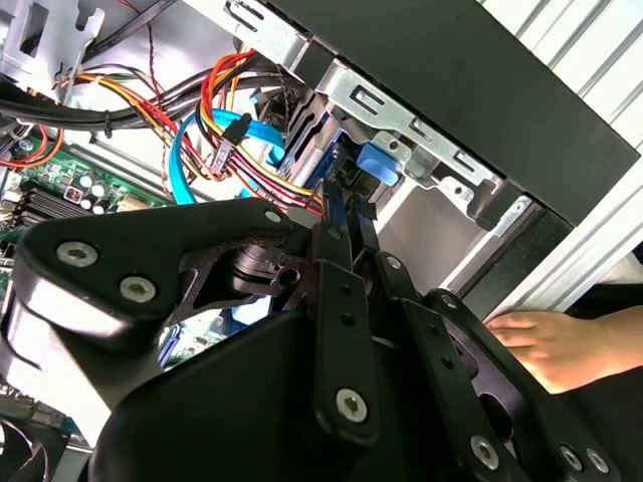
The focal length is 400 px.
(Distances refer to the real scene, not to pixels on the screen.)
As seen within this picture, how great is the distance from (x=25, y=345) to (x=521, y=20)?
34.8 cm

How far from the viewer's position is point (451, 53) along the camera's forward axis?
0.13 metres

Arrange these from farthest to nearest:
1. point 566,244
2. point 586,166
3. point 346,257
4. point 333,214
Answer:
point 566,244 > point 586,166 > point 333,214 > point 346,257

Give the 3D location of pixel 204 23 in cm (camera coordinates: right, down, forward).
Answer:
(-7.6, -14.2, 26.0)

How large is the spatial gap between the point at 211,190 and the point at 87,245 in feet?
0.82

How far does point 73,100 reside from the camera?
27.0cm

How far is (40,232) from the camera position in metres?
0.07

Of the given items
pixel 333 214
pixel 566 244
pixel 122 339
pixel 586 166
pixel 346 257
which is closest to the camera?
pixel 122 339

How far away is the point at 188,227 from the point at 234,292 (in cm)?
3.1

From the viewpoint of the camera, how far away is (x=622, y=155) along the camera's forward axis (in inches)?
6.01

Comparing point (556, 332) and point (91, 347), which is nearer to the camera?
point (91, 347)

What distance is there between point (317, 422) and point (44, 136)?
0.28 metres

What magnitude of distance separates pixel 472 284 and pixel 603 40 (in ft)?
0.86

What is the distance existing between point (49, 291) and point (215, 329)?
1.054 feet

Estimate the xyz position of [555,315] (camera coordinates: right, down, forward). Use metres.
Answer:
(0.250, 0.082, 0.419)

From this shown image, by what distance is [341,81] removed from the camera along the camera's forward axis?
5.23 inches

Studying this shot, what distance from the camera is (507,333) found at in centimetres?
40.6

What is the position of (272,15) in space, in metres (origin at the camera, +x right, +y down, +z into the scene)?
(-0.014, -0.068, 0.120)

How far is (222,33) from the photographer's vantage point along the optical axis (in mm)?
265

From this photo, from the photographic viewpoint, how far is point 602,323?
43.0 cm

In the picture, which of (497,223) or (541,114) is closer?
(541,114)

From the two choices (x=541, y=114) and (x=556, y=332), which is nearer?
(x=541, y=114)

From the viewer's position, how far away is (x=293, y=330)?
0.08 meters
